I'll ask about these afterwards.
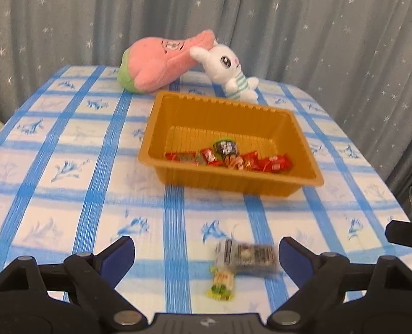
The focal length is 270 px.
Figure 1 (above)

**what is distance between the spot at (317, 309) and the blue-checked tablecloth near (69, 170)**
The actual distance between the spot at (317, 309) and the blue-checked tablecloth near (69, 170) is close to 41.3 cm.

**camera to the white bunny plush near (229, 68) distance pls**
The distance from the camera to the white bunny plush near (229, 68) is 57.8 cm.

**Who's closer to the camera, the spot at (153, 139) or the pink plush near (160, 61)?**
In this photo, of the spot at (153, 139) and the pink plush near (160, 61), the one closer to the camera is the spot at (153, 139).

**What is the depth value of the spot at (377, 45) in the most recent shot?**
The camera is separated from the spot at (377, 45) in the most recent shot by 86.5 cm.

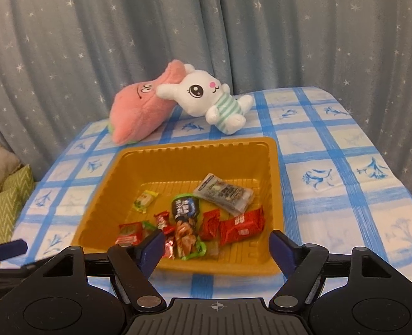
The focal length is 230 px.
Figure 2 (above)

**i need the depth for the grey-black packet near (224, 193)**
The image puts the grey-black packet near (224, 193) at a depth of 33.4 cm.

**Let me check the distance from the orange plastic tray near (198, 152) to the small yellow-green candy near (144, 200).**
A straight line from the orange plastic tray near (198, 152) to the small yellow-green candy near (144, 200) would be 11.8 cm long.

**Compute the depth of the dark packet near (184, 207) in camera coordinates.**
From the viewpoint of this photo, the dark packet near (184, 207) is 33.9 cm away.

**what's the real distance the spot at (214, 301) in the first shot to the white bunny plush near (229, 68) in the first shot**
The segment joining the spot at (214, 301) in the first shot and the white bunny plush near (229, 68) in the first shot has a length of 48.1 cm.

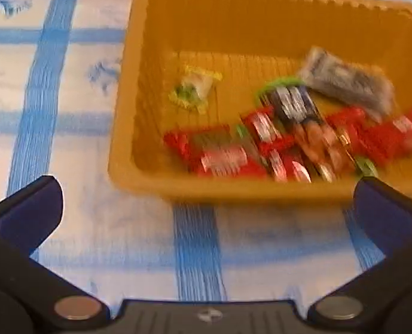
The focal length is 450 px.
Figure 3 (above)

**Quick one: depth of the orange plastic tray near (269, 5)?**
The depth of the orange plastic tray near (269, 5) is 36.2 cm.

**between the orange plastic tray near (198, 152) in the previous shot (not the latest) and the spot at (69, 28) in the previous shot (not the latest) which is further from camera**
Given the orange plastic tray near (198, 152) in the previous shot (not the latest) and the spot at (69, 28) in the previous shot (not the latest), the farther one from the lens is the spot at (69, 28) in the previous shot (not the latest).

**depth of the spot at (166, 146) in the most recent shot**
The camera is separated from the spot at (166, 146) in the most recent shot by 32.3 cm.

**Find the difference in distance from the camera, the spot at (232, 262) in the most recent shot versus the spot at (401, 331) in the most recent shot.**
Compared with the spot at (401, 331) in the most recent shot, the spot at (232, 262) in the most recent shot is farther from the lens by 22.4 cm.

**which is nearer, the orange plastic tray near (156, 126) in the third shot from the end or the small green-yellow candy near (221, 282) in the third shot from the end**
Of the small green-yellow candy near (221, 282) in the third shot from the end and the orange plastic tray near (156, 126) in the third shot from the end, the one nearer the lens is the small green-yellow candy.

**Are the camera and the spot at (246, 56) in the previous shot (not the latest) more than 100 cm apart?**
Nope.

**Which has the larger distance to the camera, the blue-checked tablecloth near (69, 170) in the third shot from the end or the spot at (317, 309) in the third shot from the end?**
Between the blue-checked tablecloth near (69, 170) in the third shot from the end and the spot at (317, 309) in the third shot from the end, the greater distance from the camera belongs to the blue-checked tablecloth near (69, 170) in the third shot from the end.

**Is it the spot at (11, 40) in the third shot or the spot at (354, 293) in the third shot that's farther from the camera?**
Checking the spot at (11, 40) in the third shot against the spot at (354, 293) in the third shot, the farther from the camera turns out to be the spot at (11, 40) in the third shot.

